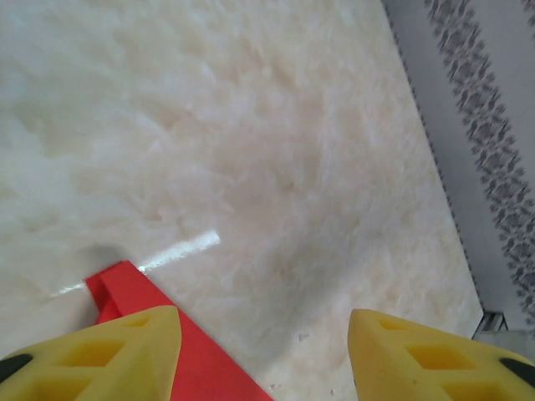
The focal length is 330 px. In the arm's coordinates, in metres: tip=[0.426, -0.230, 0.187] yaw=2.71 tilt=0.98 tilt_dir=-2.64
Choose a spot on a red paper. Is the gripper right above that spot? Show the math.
Red paper: at (206, 376)
Going straight down, the gripper lands at: (94, 307)
Error right in the image ≈ 0.083 m
Error up in the image ≈ -0.051 m
Image right, in the arm's axes = (cos(yaw), sin(yaw)) = (cos(2.71), sin(2.71)) = (-0.908, 0.418)
Image up, in the arm's axes = (-sin(yaw), cos(yaw)) = (-0.418, -0.908)
Move = error right · image right + error up · image up = 0.083 · (-0.908, 0.418) + (-0.051) · (-0.418, -0.908) = (-0.054, 0.081) m
Target = tip + move = (0.426, -0.230) + (-0.054, 0.081) = (0.372, -0.149) m
Distance to move = √((-0.054)² + 0.081²) = 0.097 m
Lined up (within 0.02 m)? 0.097 ≥ 0.02, so no
